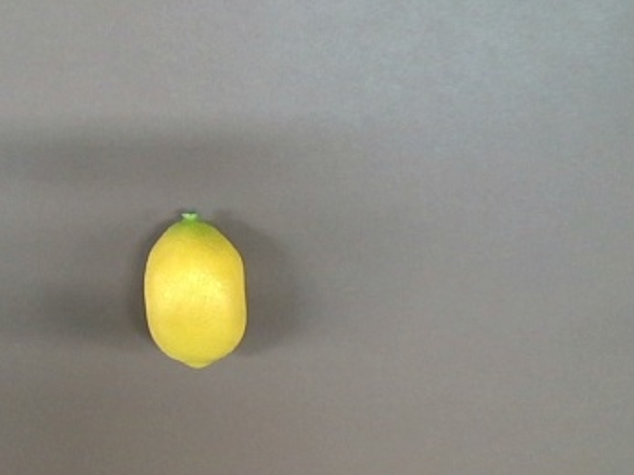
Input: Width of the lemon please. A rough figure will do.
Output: 2 in.
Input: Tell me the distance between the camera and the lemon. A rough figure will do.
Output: 16 in.
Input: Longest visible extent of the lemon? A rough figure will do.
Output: 4 in.
